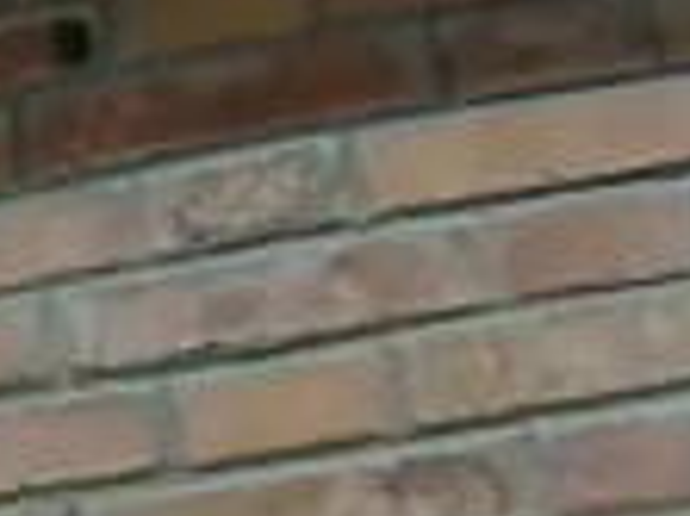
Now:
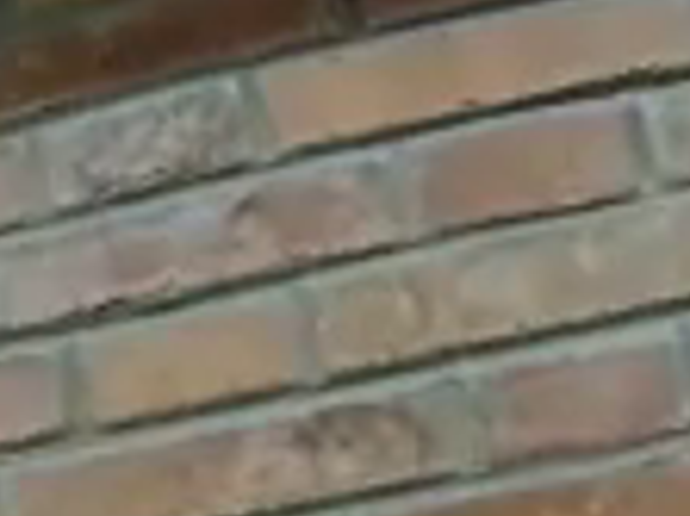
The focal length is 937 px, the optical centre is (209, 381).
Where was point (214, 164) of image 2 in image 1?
[310, 220]
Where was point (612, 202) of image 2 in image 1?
[680, 276]
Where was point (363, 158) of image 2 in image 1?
[452, 222]
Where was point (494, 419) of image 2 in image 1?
[565, 474]
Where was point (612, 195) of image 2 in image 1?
[680, 270]
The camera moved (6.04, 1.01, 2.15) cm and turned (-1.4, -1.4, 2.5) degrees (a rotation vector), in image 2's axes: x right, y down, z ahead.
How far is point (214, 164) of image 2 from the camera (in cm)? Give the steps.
Same point in image 1: (310, 220)
Lens distortion: small
Corrected for the turn = (310, 220) rotated by (1.4, 1.4, -2.5) degrees = (326, 191)
Shift in x = 326 - 214 = 112 px
Pixels from centre = 326 - 209 = 117 px
Depth = (focal length · move right - pixels from centre · move ahead) / shift = (937 · 6.04 - 117 · 2.15) / 112 = (5659.48 - 251.55) / 112 = 5407.93 / 112 = 48.3 cm
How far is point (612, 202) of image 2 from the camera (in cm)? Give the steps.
Same point in image 1: (680, 276)
Lens distortion: too large to triangulate
Depth ≈ 44.1 cm
